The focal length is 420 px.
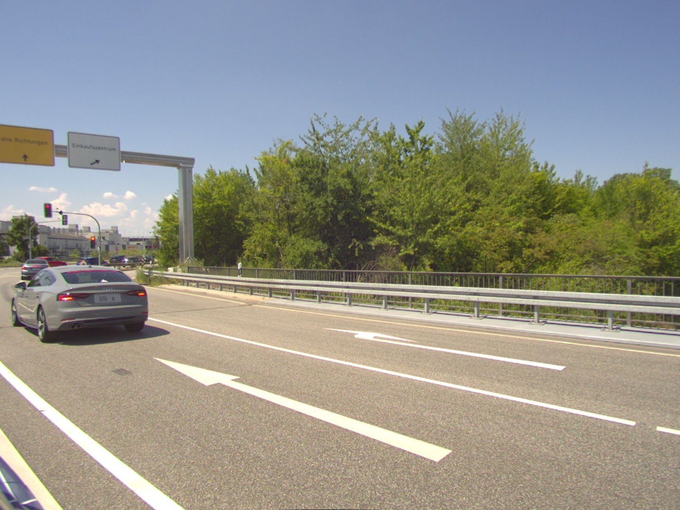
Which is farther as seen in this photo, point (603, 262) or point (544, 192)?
point (544, 192)

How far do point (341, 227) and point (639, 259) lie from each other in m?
19.3

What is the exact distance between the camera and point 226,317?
35.0 feet

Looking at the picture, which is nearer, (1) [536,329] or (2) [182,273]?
(1) [536,329]

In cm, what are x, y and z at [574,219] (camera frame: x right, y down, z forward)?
(1701, -247, 3124)

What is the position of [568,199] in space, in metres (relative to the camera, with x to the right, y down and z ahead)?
(17.45, -4.15, 32.79)

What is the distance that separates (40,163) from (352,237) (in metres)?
17.9

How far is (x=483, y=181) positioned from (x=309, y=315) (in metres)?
17.6

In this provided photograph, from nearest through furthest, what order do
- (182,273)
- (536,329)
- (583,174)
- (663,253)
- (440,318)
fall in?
(536,329)
(440,318)
(182,273)
(663,253)
(583,174)

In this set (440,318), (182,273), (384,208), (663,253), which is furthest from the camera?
(663,253)

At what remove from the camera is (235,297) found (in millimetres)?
15987

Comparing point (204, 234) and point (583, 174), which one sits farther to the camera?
point (583, 174)

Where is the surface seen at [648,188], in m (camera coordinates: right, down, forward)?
(22.74, -4.73, 31.79)

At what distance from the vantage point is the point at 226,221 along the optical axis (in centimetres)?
3109

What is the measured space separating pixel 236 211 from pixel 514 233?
1894 cm

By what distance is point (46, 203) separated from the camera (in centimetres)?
4017

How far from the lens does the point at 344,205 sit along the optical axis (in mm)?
21901

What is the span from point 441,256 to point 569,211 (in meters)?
16.2

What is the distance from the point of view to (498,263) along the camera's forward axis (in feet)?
79.2

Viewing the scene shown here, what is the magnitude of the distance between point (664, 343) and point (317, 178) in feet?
56.3

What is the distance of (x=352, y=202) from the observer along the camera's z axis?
21940mm

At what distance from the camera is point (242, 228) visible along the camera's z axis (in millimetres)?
31995

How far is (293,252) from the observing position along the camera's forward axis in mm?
20961
